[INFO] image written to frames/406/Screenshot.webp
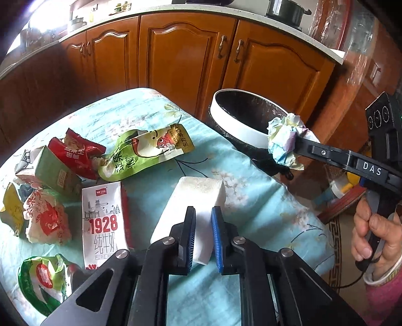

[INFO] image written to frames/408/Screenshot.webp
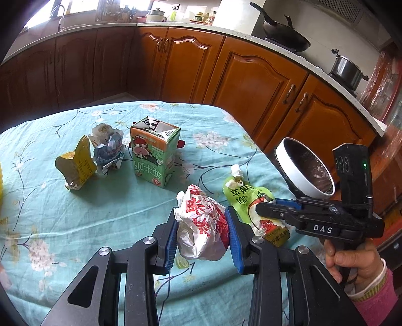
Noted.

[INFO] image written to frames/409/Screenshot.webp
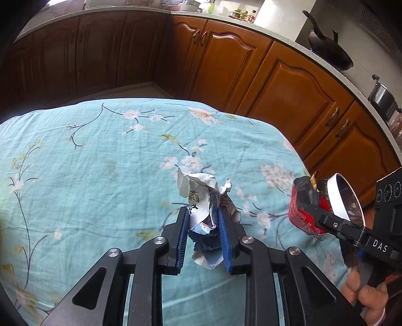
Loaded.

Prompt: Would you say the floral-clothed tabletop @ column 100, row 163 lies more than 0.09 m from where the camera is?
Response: yes

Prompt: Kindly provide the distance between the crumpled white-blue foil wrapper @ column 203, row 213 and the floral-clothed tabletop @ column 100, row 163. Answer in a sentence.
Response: That's roughly 0.14 m.

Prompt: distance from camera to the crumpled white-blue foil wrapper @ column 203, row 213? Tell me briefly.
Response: 0.11 m from the camera.

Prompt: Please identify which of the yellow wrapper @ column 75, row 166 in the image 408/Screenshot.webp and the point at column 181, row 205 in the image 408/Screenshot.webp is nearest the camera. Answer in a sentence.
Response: That would be the point at column 181, row 205 in the image 408/Screenshot.webp.

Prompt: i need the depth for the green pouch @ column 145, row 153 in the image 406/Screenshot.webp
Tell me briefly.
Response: 0.18 m or so.

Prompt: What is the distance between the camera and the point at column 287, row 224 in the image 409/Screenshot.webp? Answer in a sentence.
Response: That's 0.19 m.

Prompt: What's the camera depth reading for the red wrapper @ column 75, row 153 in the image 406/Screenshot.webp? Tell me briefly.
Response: 0.14 m or so.

